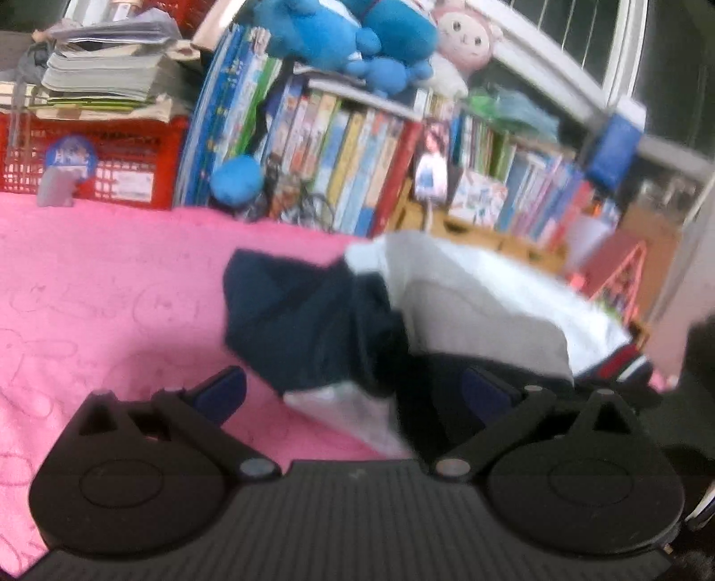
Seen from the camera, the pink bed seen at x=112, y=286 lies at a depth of 0.24 metres.
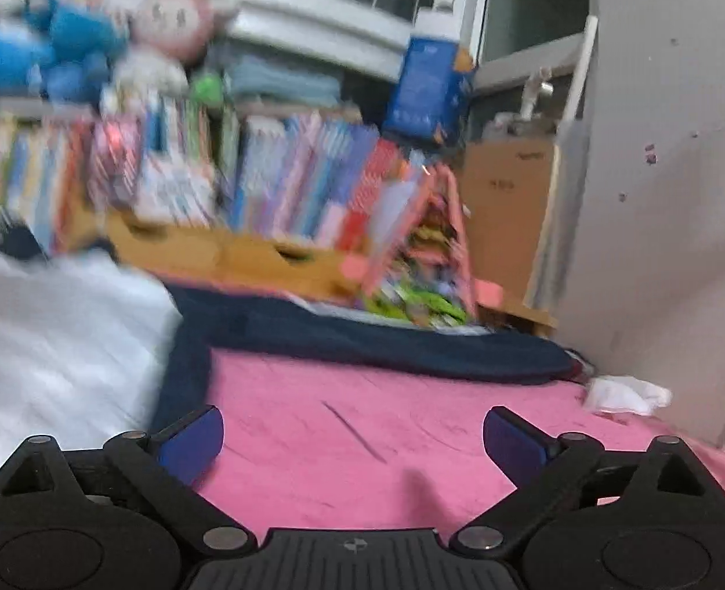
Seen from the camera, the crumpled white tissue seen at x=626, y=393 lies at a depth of 0.37 metres.
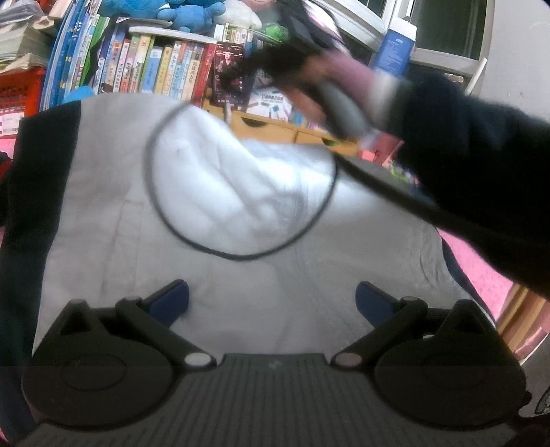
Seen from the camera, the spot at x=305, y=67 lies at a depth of 0.21 metres.
